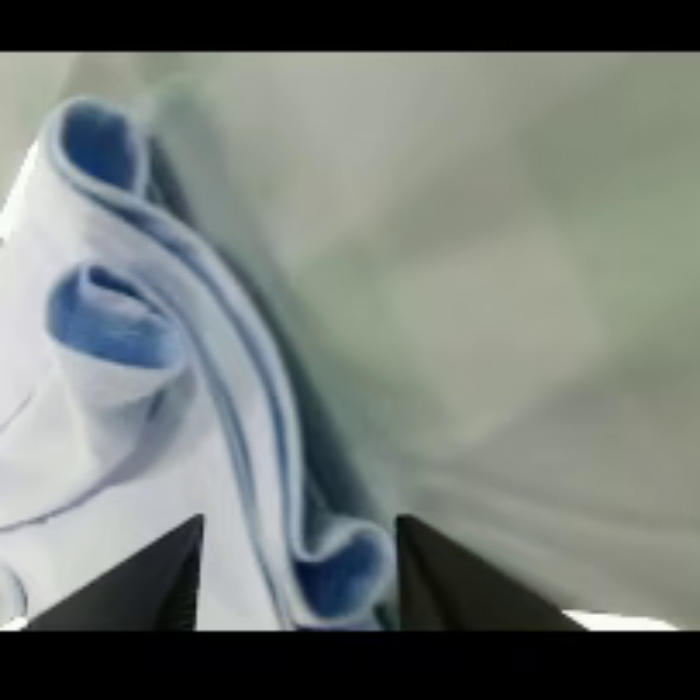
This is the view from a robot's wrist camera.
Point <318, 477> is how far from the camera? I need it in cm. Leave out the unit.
21
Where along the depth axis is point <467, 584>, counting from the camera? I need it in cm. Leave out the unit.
15
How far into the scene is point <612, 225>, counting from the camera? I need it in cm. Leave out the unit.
12
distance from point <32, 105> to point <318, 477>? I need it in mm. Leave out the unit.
142
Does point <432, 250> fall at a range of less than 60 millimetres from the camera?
Nope
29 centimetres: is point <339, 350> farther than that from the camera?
Nope
